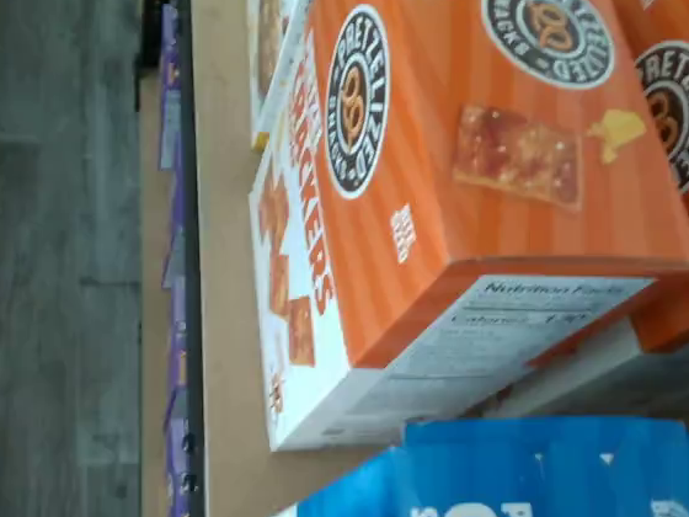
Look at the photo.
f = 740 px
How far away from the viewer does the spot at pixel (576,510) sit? The estimated depth of the spot at pixel (576,510) from the camera is 11.7cm.
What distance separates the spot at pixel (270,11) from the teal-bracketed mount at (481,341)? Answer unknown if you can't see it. unknown
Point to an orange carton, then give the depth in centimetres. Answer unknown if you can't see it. (447,184), 17.4cm
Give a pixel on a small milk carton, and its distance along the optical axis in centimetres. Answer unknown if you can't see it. unknown
